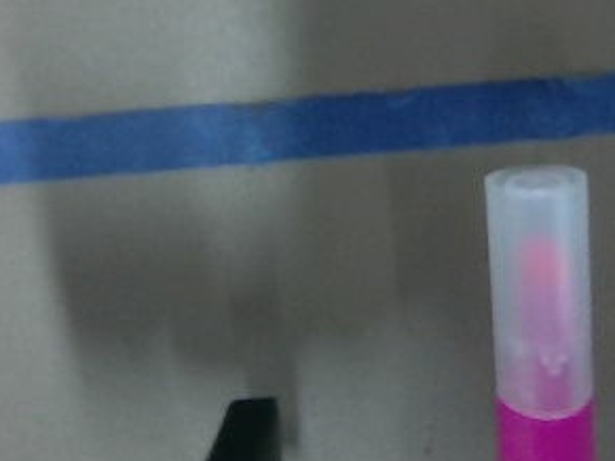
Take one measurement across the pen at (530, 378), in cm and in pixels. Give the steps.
Real size ≈ 1.5 cm
Edges: (497, 380), (589, 377)
Size in pixels = √((589 - 497)² + (380 - 377)²) = 92 px
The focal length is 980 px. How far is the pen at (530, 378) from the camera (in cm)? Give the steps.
Depth = focal length · real size / size in pixels = 980 · 1.5 / 92 = 16.0 cm
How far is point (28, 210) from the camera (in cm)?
15.3
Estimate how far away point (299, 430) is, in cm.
16.2
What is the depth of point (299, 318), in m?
0.158
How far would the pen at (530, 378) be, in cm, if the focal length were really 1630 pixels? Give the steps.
Depth = focal length · real size / size in pixels = 1630 · 1.5 / 92 = 26.6 cm
